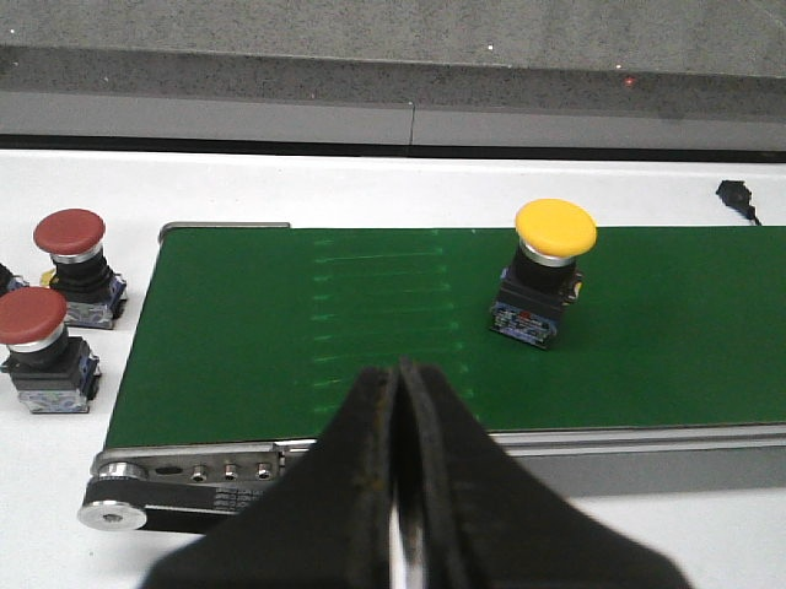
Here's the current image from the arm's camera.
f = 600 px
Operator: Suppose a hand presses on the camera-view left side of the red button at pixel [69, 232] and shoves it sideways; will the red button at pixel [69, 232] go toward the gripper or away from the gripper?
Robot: toward the gripper
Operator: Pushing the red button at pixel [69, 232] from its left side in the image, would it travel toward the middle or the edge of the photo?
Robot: the middle
